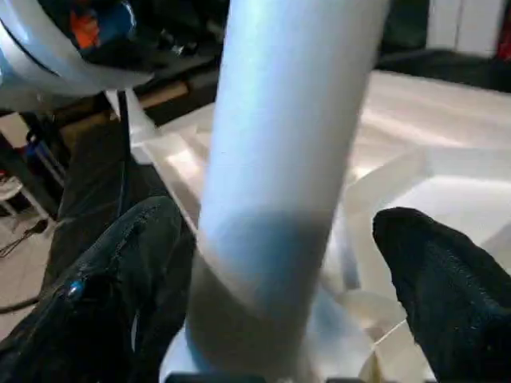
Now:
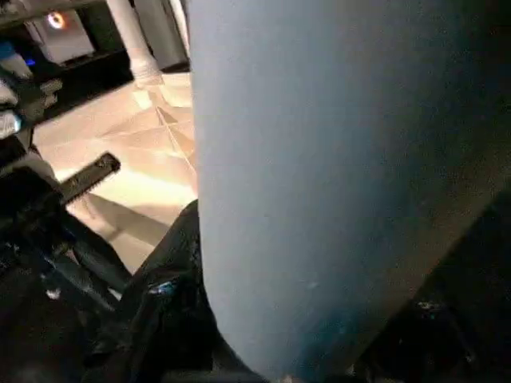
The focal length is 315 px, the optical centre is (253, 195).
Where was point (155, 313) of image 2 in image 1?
moved
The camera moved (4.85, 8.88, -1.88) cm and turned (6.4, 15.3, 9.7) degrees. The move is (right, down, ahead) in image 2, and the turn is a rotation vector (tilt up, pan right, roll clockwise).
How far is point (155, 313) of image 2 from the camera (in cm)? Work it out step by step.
In image 1: it moved, so can't triangulate
Depth by eye ≈ 6.5 cm
